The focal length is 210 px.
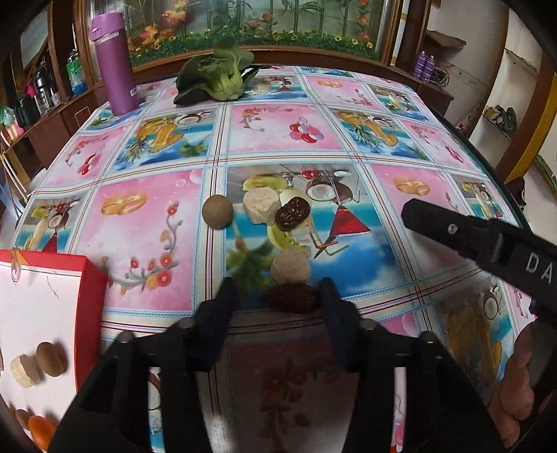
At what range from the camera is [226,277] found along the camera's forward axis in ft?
0.396

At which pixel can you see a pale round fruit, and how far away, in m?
(291,267), 0.121 m

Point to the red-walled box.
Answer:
(45,314)

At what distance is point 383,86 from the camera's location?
377mm

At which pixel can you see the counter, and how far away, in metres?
(150, 216), 0.152 metres

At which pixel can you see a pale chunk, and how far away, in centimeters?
(261, 206), 14.2 centimeters

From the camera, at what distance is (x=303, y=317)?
0.117 meters

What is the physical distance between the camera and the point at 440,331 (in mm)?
109

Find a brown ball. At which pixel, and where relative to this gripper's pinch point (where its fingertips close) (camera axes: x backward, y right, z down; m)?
(218, 212), offset (-0.008, -0.038, -0.047)

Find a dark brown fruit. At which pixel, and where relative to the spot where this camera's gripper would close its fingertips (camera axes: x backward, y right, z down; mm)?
(291, 298), offset (17, 8, 3)

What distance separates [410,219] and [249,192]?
0.109 m

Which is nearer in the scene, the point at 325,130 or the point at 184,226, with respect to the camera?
the point at 184,226

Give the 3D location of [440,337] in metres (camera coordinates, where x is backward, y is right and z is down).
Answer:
(-0.106, 0.118, 0.078)

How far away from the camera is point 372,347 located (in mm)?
63

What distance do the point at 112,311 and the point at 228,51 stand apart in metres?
0.347

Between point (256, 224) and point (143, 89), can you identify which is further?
point (143, 89)

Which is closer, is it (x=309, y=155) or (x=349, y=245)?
(x=349, y=245)

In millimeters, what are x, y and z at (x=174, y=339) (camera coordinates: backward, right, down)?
(-66, -38, 41)

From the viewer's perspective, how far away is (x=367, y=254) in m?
0.144

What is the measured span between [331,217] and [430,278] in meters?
0.096

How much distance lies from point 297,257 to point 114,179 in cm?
20.4

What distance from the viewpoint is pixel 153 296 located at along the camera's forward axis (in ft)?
0.384

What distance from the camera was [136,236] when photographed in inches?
5.54
